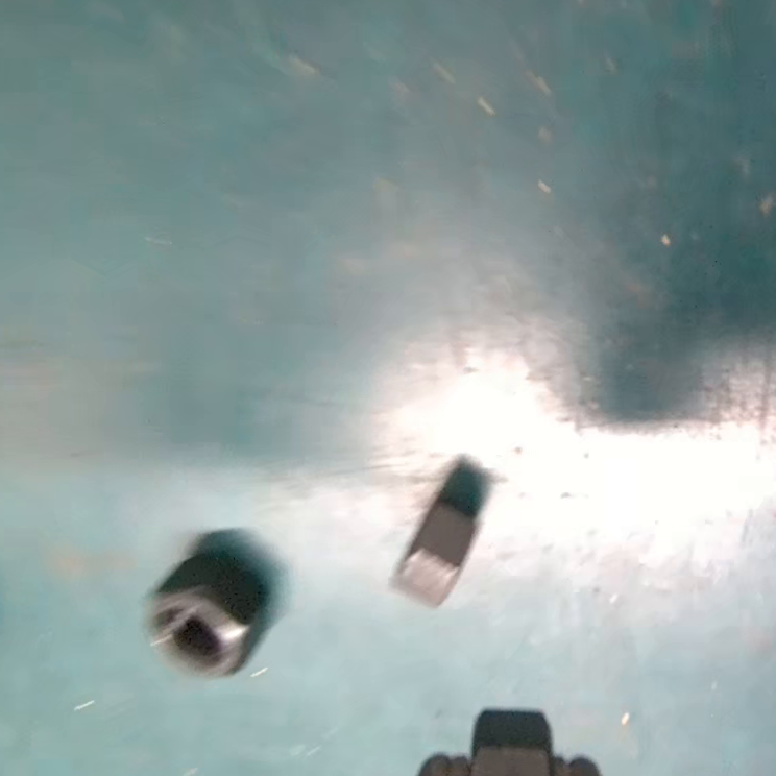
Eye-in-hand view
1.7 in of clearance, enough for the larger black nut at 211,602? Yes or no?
Yes
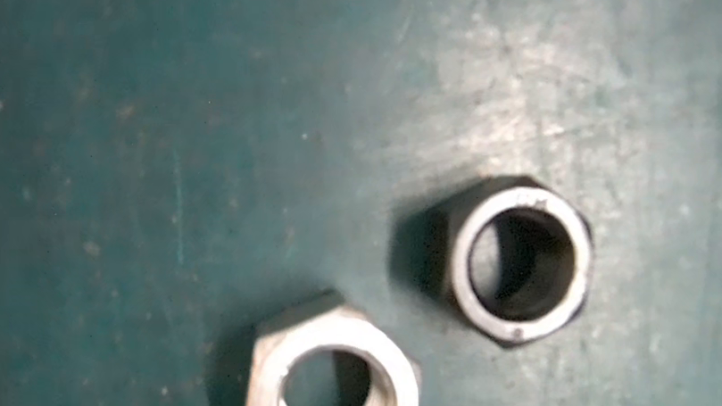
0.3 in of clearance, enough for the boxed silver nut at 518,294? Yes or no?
No
